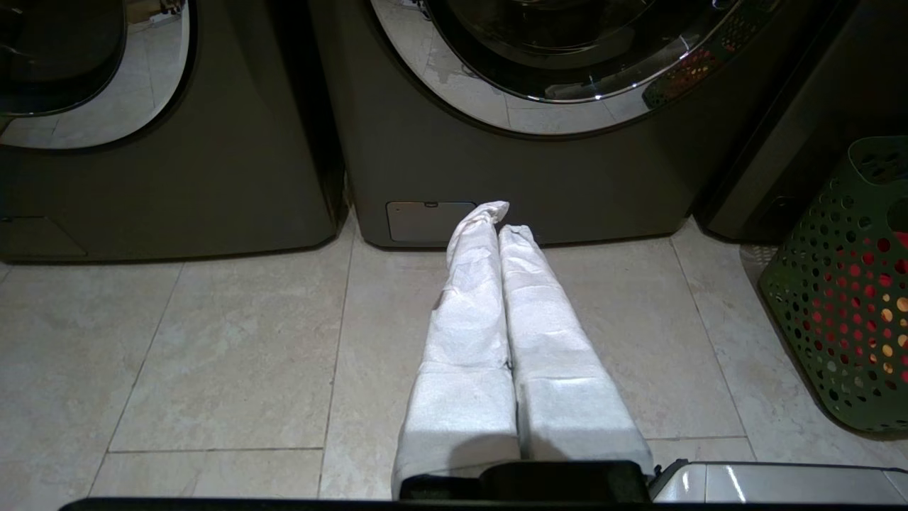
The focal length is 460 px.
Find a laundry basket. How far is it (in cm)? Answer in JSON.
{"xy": [833, 279], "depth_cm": 73.3}
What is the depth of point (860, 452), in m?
0.746
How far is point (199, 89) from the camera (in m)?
0.670
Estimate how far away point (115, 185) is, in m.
0.794
